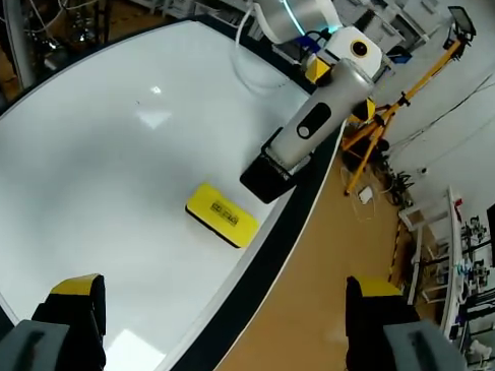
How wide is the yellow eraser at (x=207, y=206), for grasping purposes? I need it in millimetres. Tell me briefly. Edge to edge, the yellow eraser at (x=207, y=206) spans 54 millimetres.
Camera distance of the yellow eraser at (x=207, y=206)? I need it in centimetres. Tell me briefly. The estimated depth of the yellow eraser at (x=207, y=206) from the camera is 31.6 centimetres.
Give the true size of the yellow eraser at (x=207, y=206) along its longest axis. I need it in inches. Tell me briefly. Judging from the image, the yellow eraser at (x=207, y=206) is about 4.3 inches long.
